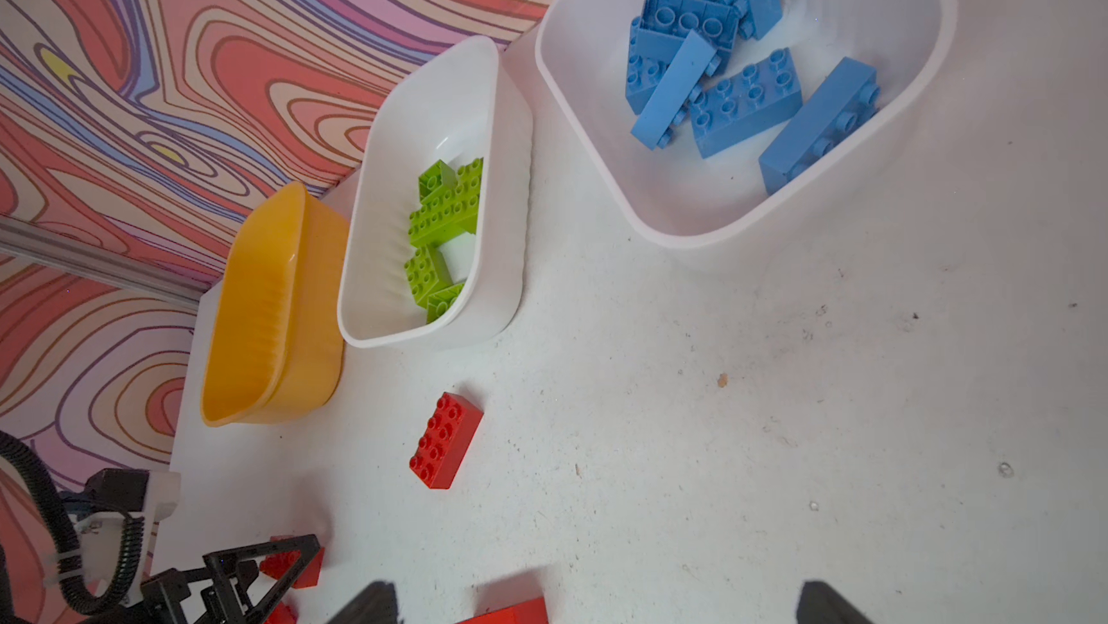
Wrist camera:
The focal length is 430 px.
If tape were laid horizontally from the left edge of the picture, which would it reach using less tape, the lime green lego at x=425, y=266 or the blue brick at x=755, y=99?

the lime green lego

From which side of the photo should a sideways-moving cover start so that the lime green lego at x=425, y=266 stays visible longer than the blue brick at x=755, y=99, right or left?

right

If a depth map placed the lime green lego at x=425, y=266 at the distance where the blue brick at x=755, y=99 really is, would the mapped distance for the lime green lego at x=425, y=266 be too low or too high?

too low

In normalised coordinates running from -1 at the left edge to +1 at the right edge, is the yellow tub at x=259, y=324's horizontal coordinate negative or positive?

negative

